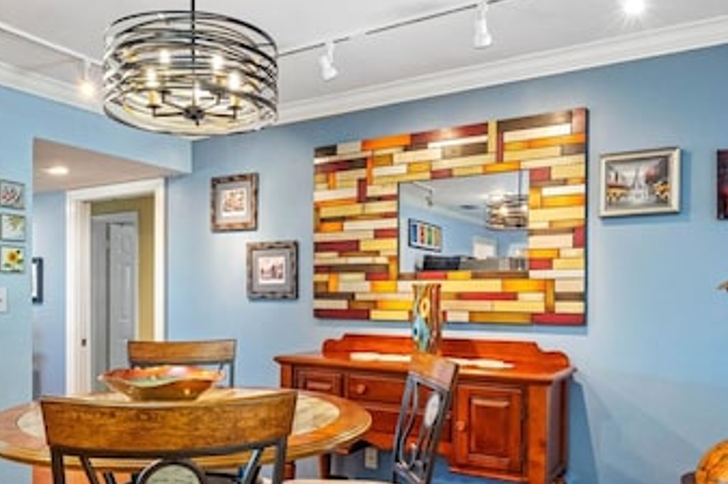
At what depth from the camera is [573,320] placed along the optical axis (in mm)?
3025

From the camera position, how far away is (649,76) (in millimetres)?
2984

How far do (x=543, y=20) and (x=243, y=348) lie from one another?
2536 mm

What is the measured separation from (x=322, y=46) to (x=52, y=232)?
369 centimetres

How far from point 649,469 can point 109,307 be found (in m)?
4.71

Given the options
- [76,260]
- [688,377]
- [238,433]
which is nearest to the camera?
[238,433]

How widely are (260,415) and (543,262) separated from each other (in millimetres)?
2117

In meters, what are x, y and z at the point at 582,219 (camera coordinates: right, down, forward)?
(1.01, -0.10, 3.05)

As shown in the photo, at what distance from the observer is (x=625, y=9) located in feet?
7.97

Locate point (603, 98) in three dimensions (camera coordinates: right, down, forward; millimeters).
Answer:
(1099, -652, 3070)

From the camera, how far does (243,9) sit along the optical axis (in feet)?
8.85

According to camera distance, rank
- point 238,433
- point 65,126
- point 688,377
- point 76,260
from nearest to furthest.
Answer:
point 238,433, point 688,377, point 65,126, point 76,260

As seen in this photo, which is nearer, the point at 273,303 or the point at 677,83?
the point at 677,83

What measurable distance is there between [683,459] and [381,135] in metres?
2.20

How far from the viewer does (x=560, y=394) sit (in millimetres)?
2877

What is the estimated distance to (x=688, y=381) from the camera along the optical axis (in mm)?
2769

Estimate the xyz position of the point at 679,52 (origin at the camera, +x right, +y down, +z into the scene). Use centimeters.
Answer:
(136, -81, 292)

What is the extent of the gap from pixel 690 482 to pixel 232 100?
7.13ft

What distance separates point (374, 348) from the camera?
351cm

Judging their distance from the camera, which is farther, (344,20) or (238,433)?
(344,20)

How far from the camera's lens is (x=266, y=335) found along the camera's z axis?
396cm

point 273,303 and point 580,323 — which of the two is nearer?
point 580,323

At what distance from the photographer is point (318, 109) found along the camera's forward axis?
3838 millimetres
